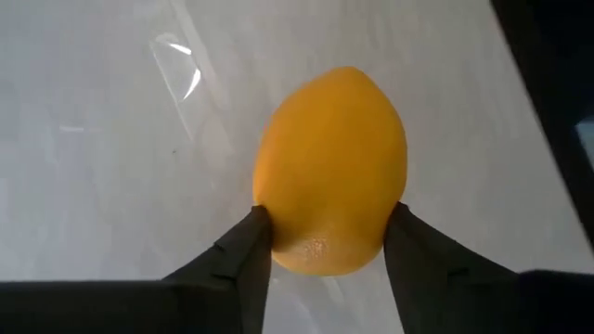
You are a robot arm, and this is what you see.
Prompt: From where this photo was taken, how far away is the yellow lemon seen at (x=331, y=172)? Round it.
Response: 0.09 m

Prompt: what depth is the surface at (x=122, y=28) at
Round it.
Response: 0.13 m

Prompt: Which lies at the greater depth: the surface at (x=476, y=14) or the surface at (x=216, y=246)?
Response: The surface at (x=476, y=14)

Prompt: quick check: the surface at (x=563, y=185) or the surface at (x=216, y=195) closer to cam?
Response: The surface at (x=216, y=195)

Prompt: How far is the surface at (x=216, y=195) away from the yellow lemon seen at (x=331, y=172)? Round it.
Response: 0.06 m

